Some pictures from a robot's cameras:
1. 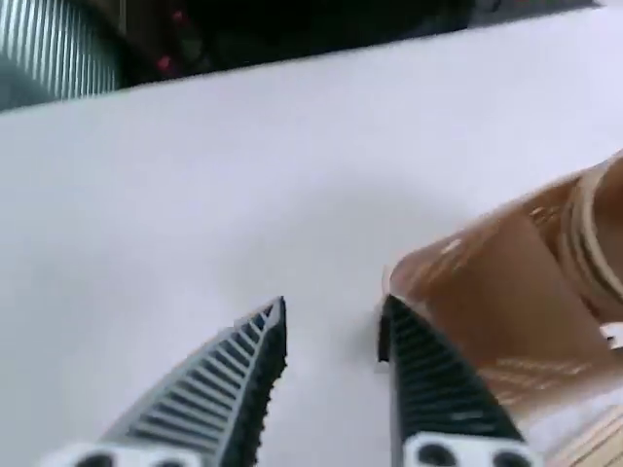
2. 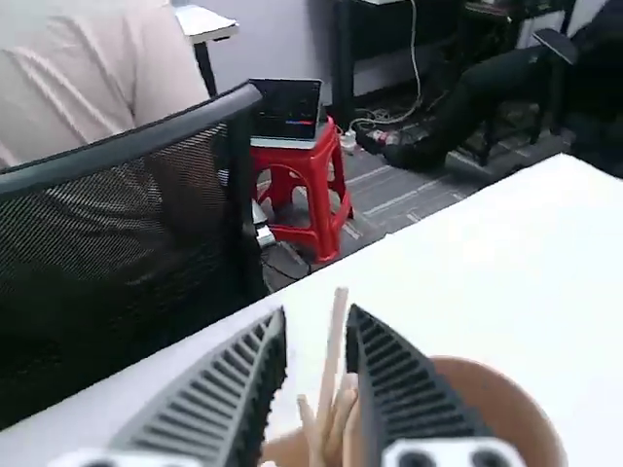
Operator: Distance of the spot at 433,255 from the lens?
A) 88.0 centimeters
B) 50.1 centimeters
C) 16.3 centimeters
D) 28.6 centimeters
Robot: B
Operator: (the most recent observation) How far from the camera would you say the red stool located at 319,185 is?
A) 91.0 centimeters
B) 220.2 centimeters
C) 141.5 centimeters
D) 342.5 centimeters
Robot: C
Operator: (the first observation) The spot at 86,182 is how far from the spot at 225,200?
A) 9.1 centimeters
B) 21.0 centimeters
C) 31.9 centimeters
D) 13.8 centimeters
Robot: D
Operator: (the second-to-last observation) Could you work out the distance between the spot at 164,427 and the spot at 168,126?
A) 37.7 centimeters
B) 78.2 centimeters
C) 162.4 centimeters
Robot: A
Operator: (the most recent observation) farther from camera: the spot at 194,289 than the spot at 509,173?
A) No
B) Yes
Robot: A
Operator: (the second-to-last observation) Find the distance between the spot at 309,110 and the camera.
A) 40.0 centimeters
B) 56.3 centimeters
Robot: A
